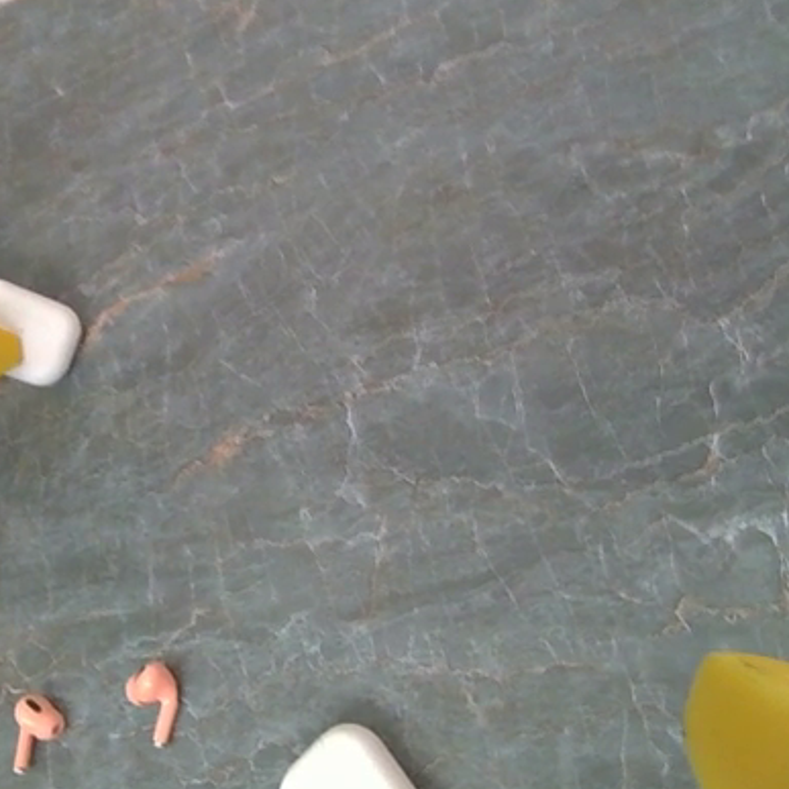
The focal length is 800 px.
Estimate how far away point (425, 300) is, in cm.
34.2
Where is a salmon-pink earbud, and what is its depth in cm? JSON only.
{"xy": [153, 686], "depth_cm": 32.3}
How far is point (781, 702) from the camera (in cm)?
7.7
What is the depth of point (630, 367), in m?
0.294
